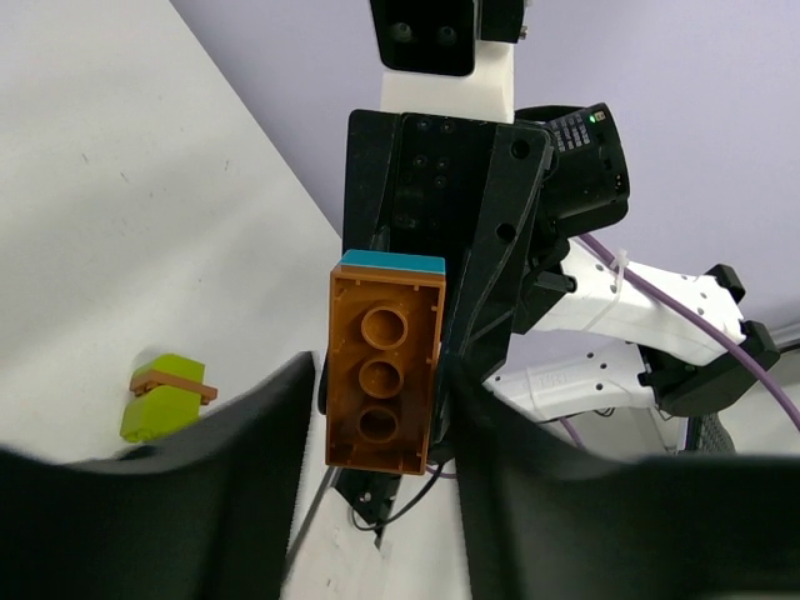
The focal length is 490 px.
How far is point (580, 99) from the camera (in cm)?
61.7
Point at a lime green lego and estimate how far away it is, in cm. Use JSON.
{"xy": [168, 409], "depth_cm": 39.1}
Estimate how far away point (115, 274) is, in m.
0.432
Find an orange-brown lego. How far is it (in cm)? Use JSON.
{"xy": [388, 311], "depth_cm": 13.7}
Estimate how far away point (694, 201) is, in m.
0.662
